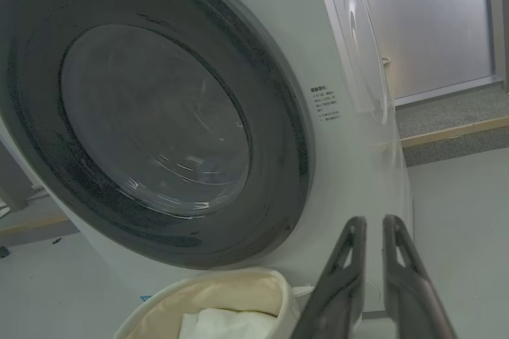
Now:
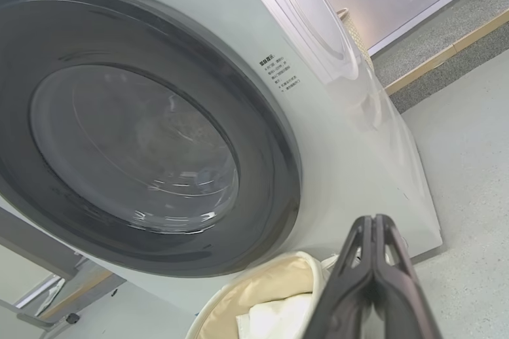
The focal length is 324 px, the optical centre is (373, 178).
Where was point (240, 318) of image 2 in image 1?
[187, 317]
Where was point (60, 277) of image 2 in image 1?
[6, 205]
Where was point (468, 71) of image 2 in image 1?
[477, 151]
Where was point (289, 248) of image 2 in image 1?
[266, 263]
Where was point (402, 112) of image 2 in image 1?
[409, 167]
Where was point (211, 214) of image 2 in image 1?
[204, 205]
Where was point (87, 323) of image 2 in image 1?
[15, 262]
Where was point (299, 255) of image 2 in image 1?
[272, 274]
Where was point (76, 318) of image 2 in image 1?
[5, 253]
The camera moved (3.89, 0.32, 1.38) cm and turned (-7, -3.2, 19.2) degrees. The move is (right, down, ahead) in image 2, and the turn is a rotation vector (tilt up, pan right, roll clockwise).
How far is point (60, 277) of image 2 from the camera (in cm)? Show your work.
Match in image 1: (6, 205)
Lens distortion: too large to triangulate
Estimated depth ≈ 168.7 cm
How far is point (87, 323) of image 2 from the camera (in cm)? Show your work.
Match in image 1: (15, 262)
Lens distortion: too large to triangulate
Estimated depth ≈ 151.2 cm
